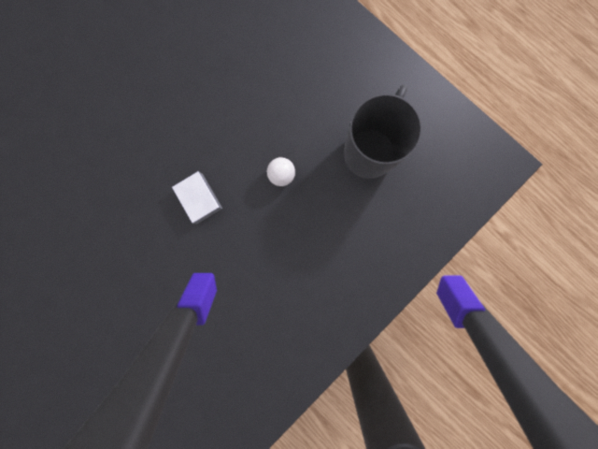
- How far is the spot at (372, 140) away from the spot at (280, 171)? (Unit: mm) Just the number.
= 157
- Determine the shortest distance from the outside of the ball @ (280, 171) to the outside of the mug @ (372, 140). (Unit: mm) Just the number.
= 79
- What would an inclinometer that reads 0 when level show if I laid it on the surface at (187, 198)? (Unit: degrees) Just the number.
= 0
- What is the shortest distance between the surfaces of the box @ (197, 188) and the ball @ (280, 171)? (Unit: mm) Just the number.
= 89
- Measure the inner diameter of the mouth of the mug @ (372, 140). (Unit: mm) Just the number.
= 83
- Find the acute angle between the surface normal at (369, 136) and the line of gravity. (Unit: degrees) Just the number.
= 0
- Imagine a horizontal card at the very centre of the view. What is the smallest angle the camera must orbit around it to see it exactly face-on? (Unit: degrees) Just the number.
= 4
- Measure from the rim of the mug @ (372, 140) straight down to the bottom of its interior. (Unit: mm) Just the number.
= 107
